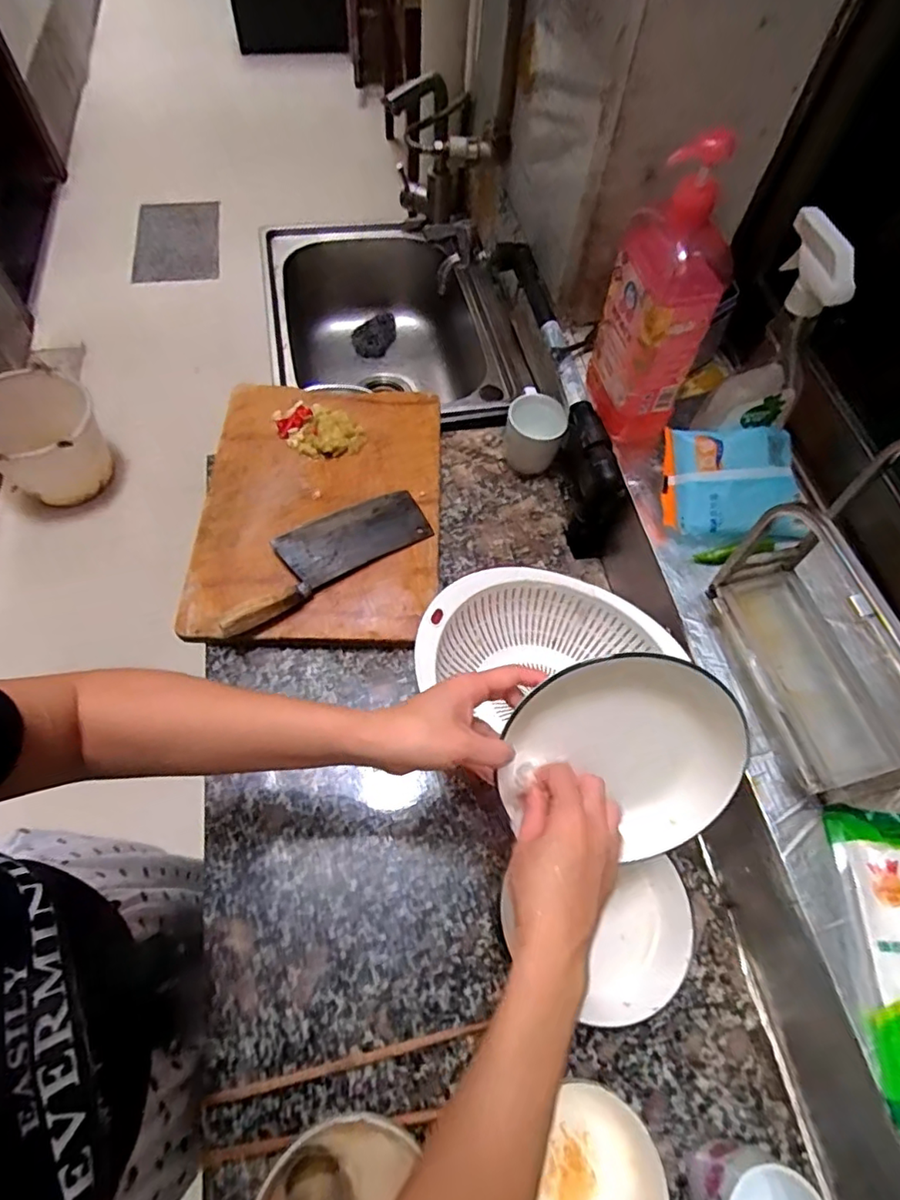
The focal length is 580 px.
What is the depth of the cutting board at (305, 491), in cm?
74.6
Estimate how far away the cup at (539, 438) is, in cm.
79.5
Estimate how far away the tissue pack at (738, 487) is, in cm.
61.8
